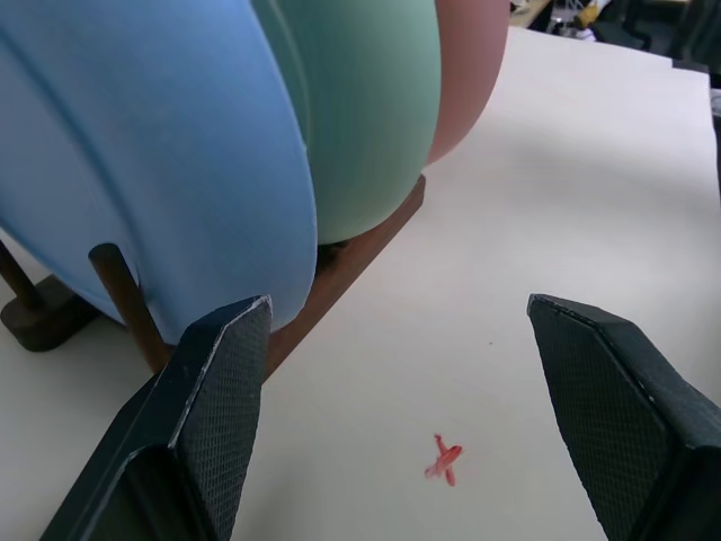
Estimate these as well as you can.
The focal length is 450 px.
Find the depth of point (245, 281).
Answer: 124 millimetres
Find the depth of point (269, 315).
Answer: 99 millimetres
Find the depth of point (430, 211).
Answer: 291 millimetres
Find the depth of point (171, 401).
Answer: 62 millimetres
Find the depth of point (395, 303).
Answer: 233 millimetres
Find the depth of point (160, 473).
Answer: 58 millimetres
